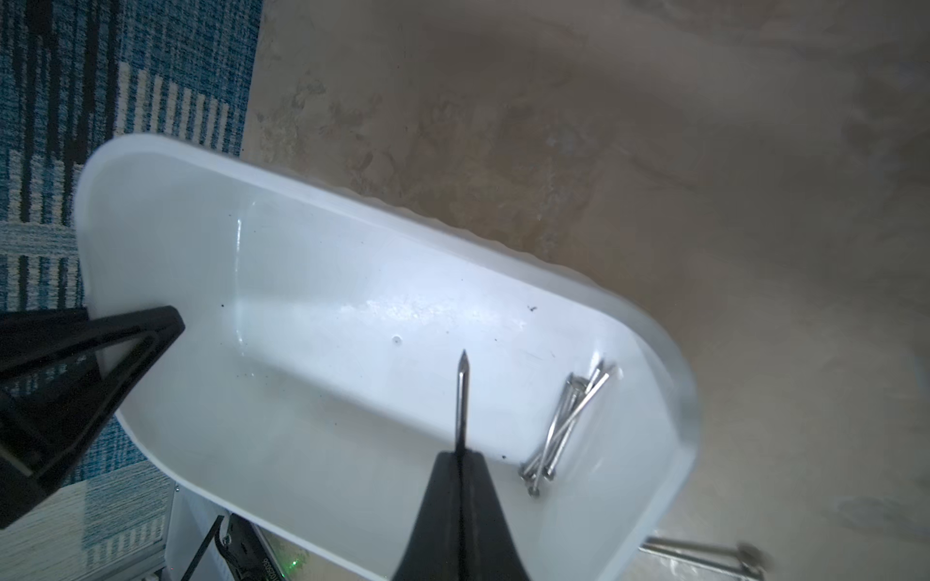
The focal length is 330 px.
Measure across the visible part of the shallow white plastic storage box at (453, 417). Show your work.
Real size ≈ 24.7 cm
Edges: (84, 282), (672, 498)
Size in the image = √((672 − 84)² + (498 − 282)²) = 626 px
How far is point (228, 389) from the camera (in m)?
0.206
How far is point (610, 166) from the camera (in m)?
0.175
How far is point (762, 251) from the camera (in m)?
0.142
